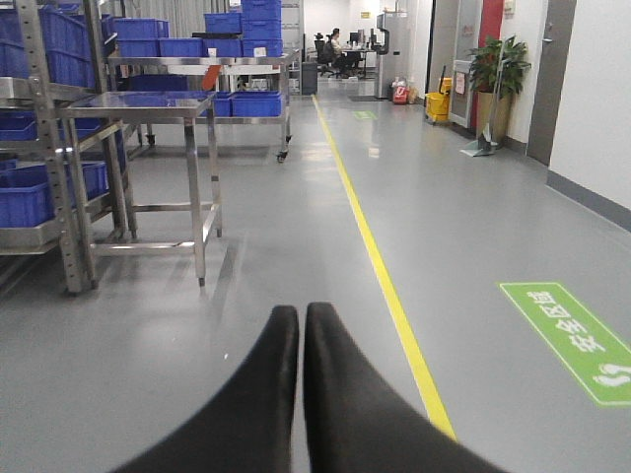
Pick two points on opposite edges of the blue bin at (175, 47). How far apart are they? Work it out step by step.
Physical span ~ 34.3 cm
Edge pixels: (160, 47), (201, 47)
Span in pixels = 201 - 160 = 41 px
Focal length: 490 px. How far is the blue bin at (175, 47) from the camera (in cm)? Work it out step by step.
Depth = focal length * physical span / span in pixels = 490 * 34.3 / 41 = 409.9 cm
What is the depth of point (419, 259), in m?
2.363
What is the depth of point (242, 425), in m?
0.068
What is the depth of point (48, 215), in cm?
192.2
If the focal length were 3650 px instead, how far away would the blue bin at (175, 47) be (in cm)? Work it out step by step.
Depth = focal length * physical span / span in pixels = 3650 * 34.3 / 41 = 3053.5 cm
